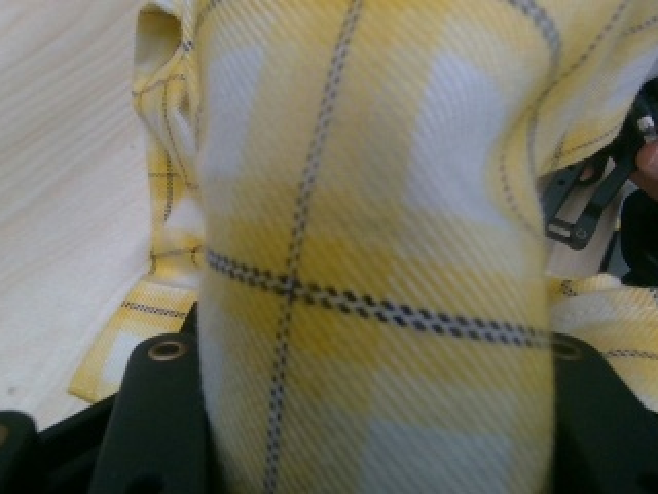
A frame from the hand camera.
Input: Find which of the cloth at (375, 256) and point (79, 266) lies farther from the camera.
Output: Point (79, 266)
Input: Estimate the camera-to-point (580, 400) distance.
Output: 7.2 cm
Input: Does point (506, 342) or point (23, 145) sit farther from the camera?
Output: Point (23, 145)
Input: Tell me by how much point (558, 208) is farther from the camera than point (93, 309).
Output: 6.2 cm
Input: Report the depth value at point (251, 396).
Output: 6.1 cm
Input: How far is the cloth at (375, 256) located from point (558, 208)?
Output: 24.0 cm
